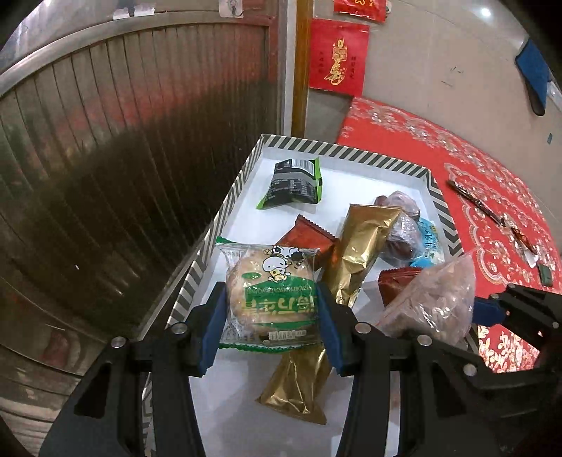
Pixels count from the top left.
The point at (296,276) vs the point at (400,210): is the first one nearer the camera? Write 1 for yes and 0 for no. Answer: 1
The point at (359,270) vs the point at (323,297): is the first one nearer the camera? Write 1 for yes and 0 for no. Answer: 0
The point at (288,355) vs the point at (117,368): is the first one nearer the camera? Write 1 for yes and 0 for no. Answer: 0
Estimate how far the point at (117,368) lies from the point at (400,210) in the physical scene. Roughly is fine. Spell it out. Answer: twenty centimetres
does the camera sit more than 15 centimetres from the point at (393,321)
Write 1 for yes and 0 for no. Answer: 0
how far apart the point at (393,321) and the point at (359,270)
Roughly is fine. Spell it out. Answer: four centimetres
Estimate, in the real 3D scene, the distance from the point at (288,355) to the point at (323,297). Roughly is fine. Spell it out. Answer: five centimetres
